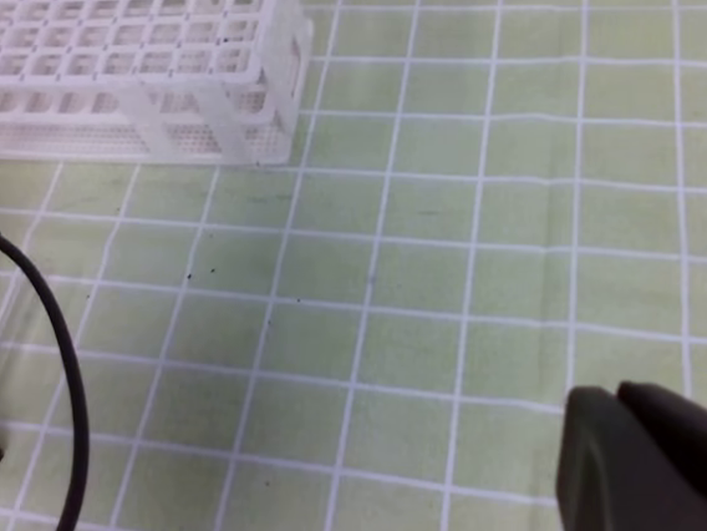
> Give a pixel on the holder, and its distance along the optical axis in centimetres.
column 126, row 76, 37 cm
> Let me know the depth of the spot at column 523, row 468. Measure in centimetres. Roughly is fine.
approx. 32 cm
